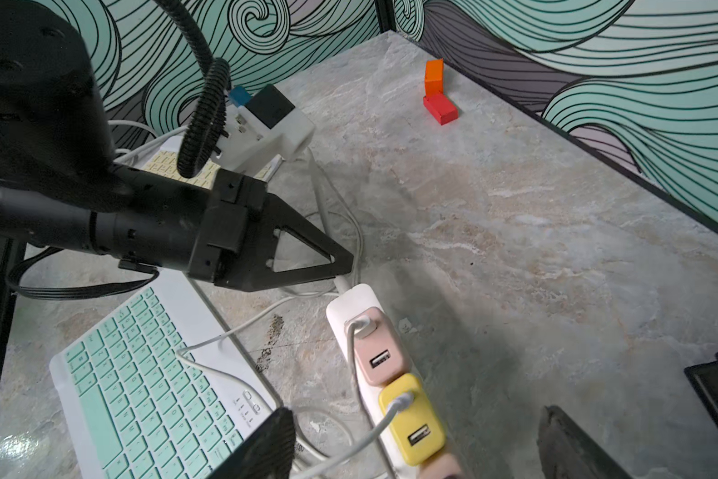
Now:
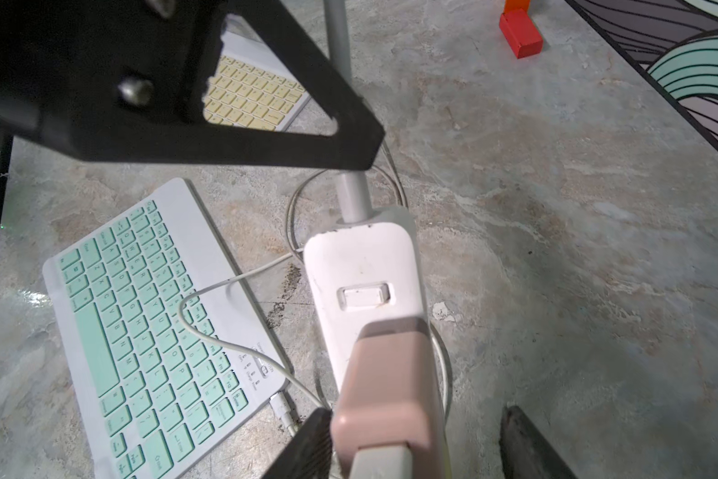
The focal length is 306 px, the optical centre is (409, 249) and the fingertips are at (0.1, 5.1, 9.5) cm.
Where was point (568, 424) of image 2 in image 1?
[524, 395]
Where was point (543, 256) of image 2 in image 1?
[482, 264]
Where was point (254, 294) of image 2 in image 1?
[243, 346]
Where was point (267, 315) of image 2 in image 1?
[256, 361]
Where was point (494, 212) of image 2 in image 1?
[439, 239]
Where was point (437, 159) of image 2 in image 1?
[388, 208]
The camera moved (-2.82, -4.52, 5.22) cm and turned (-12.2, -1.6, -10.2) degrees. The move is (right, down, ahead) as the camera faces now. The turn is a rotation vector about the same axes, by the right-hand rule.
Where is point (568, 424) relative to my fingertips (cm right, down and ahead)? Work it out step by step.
Same point in image 1: (524, 395)
Lens distortion: small
Corrected for the turn = (524, 395) rotated by (12.2, 1.6, 10.2) degrees = (504, 340)
Parallax in y = 340 - 424 = -84 px
Pixels from centre = 340 - 249 = 91 px
Depth = (focal length * move down - pixels from centre * move ahead) / parallax = (306 * (-4.52) - 91 * 5.22) / (-84) = (-1383.12 - 475.02) / (-84) = -1858.14 / (-84) = 22.1 cm
Right of the camera ~ 11.5 cm
Down from the camera ~ 11.8 cm
From the fingertips = (right, down, depth) - fingertips = (11.5, 11.8, 22.1) - (0.1, 5.1, 9.5) = (11.4, 6.7, 12.6) cm
Between the fingers? no
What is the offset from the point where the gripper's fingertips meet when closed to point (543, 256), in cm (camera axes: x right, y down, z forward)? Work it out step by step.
Same point in image 1: (482, 264)
Lens distortion: small
Corrected for the turn = (482, 264) rotated by (12.2, 1.6, 10.2) degrees = (494, 212)
Parallax in x = 494 - 543 = -49 px
Pixels from centre = 494 - 409 = 85 px
Depth = (focal length * move right - pixels from centre * move ahead) / parallax = (306 * (-2.82) - 85 * 5.22) / (-49) = (-862.92 - 443.7) / (-49) = -1306.62 / (-49) = 26.7 cm
Right of the camera = (x - centre x) * depth / focal length = (543 - 409) * 26.7 / 306 = 11.7 cm
Down from the camera = (y - centre y) * depth / focal length = (256 - 249) * 26.7 / 306 = 0.6 cm
From the fingertips = (right, down, depth) - fingertips = (11.7, 0.6, 26.7) - (0.1, 5.1, 9.5) = (11.6, -4.5, 17.2) cm
Between the fingers? no
